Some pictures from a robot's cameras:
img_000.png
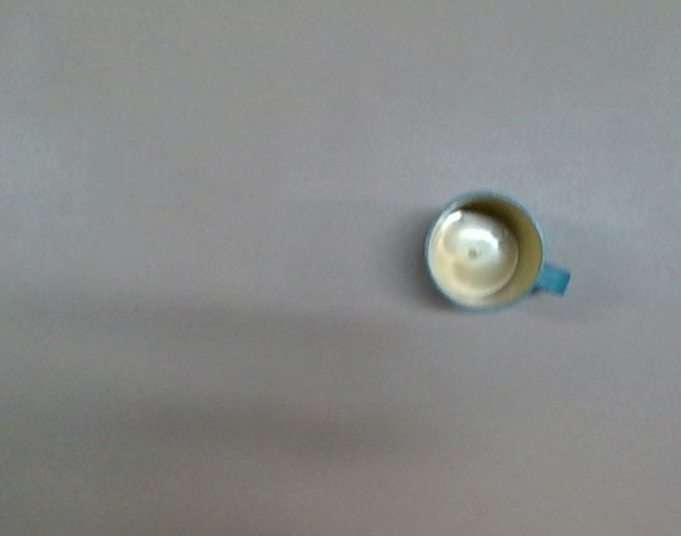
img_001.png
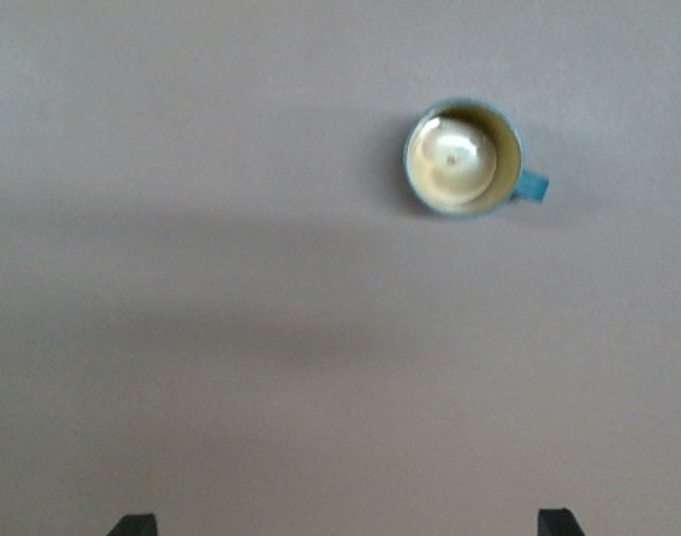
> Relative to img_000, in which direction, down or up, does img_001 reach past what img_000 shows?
down
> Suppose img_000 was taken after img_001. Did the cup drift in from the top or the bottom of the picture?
the top
